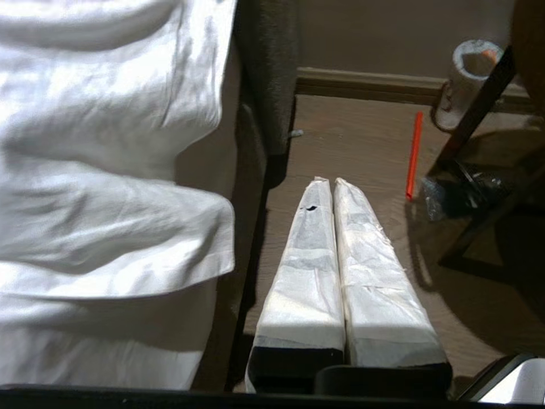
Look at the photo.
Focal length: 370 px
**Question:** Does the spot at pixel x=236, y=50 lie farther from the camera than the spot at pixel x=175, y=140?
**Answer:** yes

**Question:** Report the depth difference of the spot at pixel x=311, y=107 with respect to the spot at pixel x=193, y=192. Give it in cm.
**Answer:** 67.4

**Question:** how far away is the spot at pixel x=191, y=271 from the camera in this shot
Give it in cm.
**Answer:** 22.6

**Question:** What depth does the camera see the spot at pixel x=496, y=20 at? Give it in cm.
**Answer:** 64.1

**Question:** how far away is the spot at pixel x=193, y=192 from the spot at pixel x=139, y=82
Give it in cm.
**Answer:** 6.9

